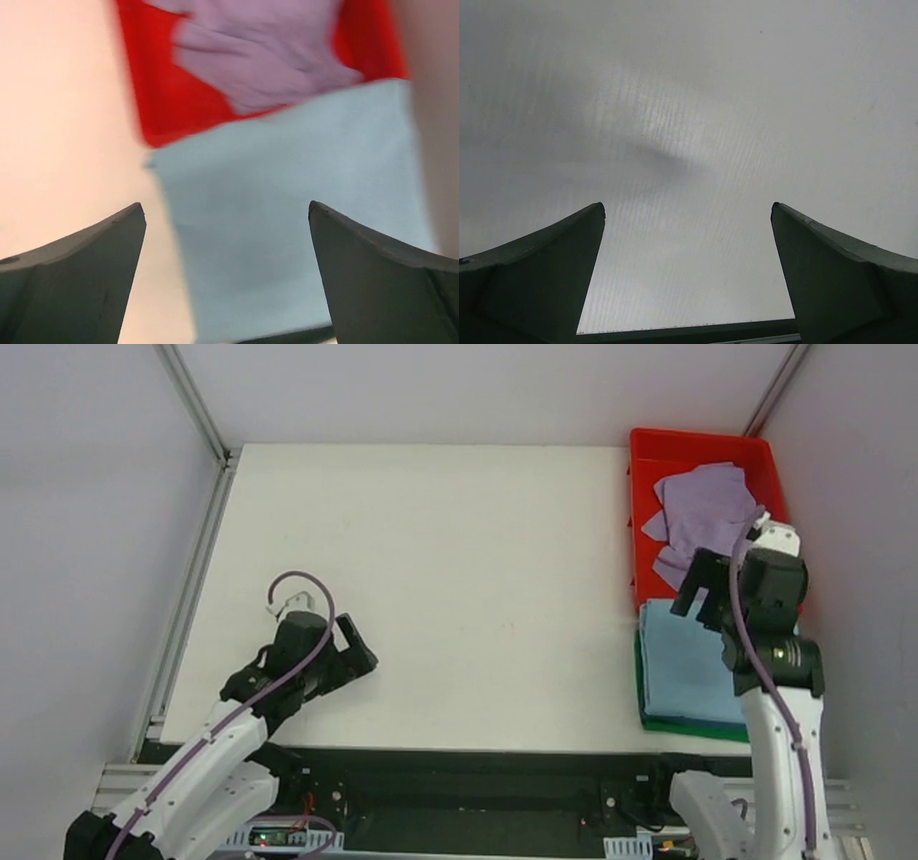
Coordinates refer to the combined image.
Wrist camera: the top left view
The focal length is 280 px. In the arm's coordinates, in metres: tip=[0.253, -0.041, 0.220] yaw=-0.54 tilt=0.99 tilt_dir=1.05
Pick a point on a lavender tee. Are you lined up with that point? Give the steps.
Lavender tee: pixel (265, 50)
Going straight down, the gripper lands at: (235, 206)
Error right in the image ~ 0.038 m
Error up in the image ~ 0.188 m
Image right, in the arm's axes = (cos(yaw), sin(yaw)) = (cos(-0.54), sin(-0.54)) = (0.858, -0.514)
Image up, in the arm's axes = (-sin(yaw), cos(yaw)) = (0.514, 0.858)
Move = error right * image right + error up * image up = 0.038 * (0.858, -0.514) + 0.188 * (0.514, 0.858) = (0.129, 0.142) m
Goal = tip + move = (0.253, -0.041) + (0.129, 0.142) = (0.382, 0.101) m
Length of the move = sqrt(0.129**2 + 0.142**2) = 0.192 m
Lined up (within 0.02 m)? 0.192 >= 0.02, so no
